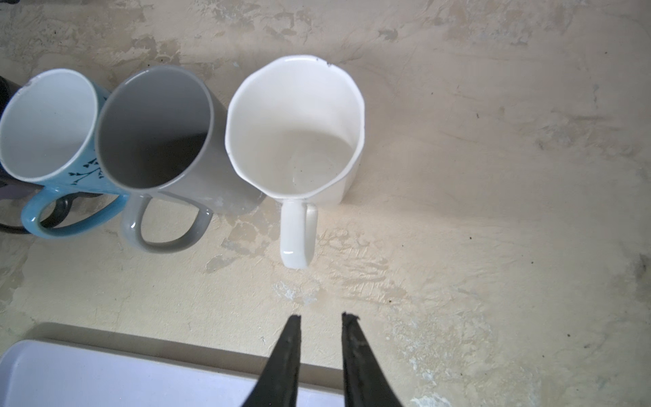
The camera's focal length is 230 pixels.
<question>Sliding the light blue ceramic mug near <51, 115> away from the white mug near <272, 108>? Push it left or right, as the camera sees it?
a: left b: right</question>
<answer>a</answer>
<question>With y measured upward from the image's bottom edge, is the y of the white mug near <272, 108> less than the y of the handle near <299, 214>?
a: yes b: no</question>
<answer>b</answer>
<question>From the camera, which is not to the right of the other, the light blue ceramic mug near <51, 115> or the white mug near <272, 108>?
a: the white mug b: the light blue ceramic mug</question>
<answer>b</answer>
